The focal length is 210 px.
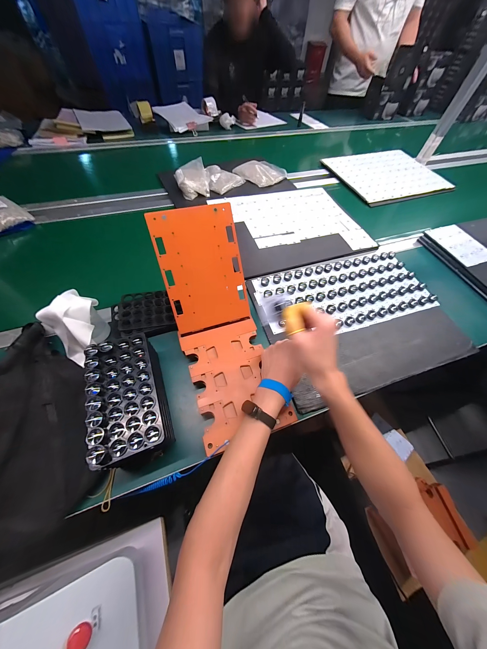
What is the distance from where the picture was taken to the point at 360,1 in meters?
1.15

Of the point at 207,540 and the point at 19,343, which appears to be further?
the point at 19,343

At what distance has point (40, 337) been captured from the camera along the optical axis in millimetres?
442

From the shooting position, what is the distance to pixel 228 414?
0.39 meters

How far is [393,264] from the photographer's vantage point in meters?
0.64

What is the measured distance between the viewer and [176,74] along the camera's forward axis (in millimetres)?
1717

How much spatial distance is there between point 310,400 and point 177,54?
8.484 feet

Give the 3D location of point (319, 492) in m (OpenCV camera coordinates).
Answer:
(0.178, 0.392, 0.502)

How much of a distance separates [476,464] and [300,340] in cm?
152.0

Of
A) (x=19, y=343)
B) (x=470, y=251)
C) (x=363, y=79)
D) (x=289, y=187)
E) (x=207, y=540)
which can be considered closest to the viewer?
(x=207, y=540)

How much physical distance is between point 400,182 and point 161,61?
202.9 cm

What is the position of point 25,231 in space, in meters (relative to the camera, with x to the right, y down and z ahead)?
(-0.680, -0.292, 0.671)

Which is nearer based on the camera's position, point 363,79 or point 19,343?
point 19,343

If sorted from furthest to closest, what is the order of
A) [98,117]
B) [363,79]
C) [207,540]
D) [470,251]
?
[363,79], [98,117], [470,251], [207,540]

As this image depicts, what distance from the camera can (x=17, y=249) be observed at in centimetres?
67.5

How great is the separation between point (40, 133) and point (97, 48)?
1330 millimetres

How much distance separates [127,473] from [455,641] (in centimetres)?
43.9

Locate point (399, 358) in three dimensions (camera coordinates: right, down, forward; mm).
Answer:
(364, 78, 501)

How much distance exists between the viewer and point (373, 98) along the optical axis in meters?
1.31

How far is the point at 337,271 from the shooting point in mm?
623

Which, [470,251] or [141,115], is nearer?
[470,251]

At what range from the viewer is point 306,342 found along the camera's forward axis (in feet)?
1.03

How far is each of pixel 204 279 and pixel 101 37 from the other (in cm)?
235.8
